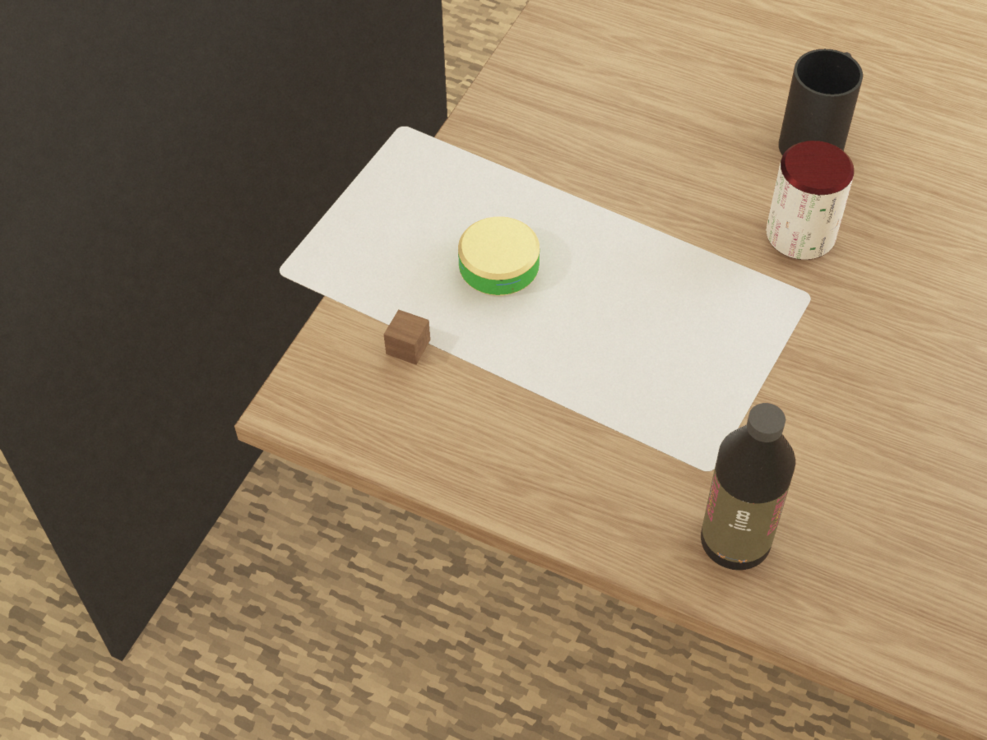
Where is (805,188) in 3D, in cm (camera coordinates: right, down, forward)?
(31.2, -18.1, 146.0)

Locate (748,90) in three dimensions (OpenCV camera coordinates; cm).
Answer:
(29.6, -32.4, 169.5)

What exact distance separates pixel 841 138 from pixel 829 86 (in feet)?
0.206

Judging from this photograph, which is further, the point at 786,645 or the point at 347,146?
the point at 347,146

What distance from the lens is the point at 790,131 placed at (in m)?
1.596

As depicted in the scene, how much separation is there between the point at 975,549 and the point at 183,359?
1.155 meters

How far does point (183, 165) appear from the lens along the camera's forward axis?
1878mm

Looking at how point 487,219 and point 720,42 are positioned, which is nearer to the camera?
point 487,219

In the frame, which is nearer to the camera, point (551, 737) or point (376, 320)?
point (376, 320)

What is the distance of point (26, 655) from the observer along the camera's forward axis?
2.245 meters

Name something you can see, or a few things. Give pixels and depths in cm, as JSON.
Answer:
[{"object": "can", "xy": [809, 199], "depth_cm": 146.7}, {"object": "bottle", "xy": [748, 490], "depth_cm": 122.3}]

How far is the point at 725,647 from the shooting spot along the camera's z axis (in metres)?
2.241

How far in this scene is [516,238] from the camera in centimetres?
152.1

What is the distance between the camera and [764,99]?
168.6 centimetres

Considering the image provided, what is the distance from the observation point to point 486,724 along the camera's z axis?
2174mm

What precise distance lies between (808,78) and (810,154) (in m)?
0.153

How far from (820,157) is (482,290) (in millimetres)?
369

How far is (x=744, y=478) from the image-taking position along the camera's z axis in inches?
47.99
